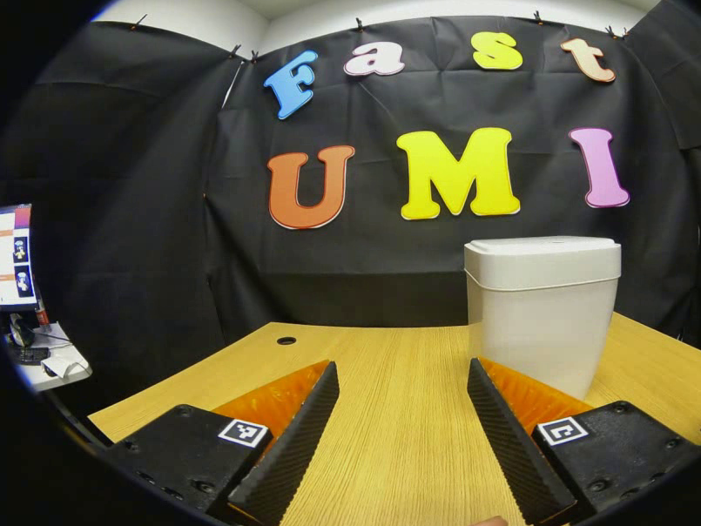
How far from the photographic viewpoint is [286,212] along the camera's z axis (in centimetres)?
80.5

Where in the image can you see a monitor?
(11, 255)

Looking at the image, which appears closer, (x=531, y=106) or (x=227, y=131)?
(x=531, y=106)

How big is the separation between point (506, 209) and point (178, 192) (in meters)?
0.990

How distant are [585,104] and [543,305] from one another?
0.885 m

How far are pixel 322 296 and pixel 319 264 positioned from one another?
0.102m

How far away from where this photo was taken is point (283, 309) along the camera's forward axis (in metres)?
0.824

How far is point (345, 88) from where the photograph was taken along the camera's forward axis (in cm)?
75.5

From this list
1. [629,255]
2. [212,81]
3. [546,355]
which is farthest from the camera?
[212,81]

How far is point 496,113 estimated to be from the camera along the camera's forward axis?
63.8 centimetres

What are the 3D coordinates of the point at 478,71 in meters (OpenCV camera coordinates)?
(0.378, -0.717, 0.634)

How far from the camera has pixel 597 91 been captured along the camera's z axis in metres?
0.474

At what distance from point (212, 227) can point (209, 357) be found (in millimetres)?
489

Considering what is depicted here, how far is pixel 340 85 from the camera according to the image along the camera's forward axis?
75.8 cm

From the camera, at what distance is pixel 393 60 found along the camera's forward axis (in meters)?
0.704

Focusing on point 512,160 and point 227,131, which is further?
point 227,131

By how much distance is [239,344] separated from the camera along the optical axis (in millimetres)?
634

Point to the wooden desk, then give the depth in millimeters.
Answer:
(394, 417), 339 millimeters

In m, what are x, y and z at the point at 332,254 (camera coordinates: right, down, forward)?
(-0.051, -0.025, 0.763)

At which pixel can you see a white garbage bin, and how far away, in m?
(542,313), 0.230 m
